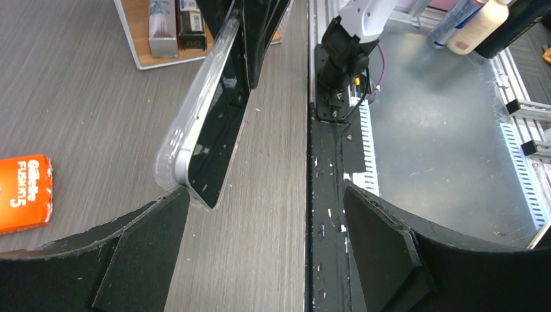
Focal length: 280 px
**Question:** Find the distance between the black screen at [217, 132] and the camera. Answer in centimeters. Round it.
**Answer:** 18 cm.

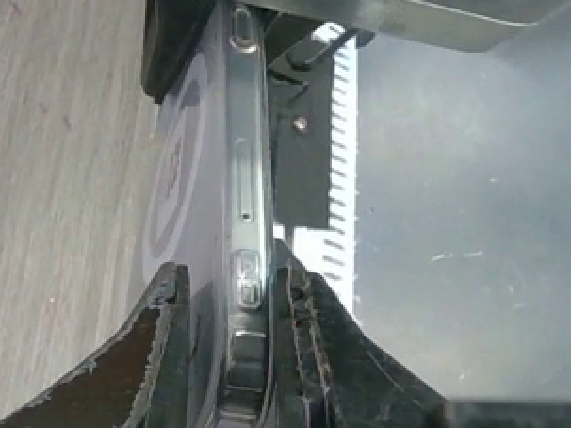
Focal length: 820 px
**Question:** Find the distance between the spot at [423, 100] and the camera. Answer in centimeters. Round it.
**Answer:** 64 cm.

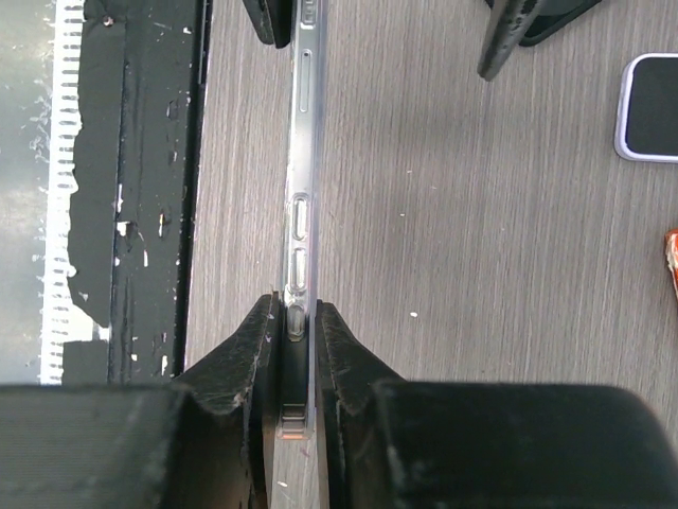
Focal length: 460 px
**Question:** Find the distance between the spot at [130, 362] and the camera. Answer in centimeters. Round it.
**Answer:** 39 cm.

